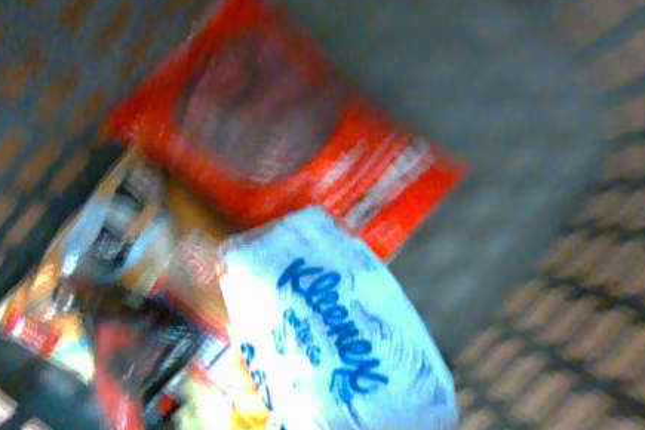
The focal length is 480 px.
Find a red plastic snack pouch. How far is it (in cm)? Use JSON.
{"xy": [245, 114], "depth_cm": 25.0}
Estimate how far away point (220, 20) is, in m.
0.250
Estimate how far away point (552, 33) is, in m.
0.275
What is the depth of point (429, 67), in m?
0.285
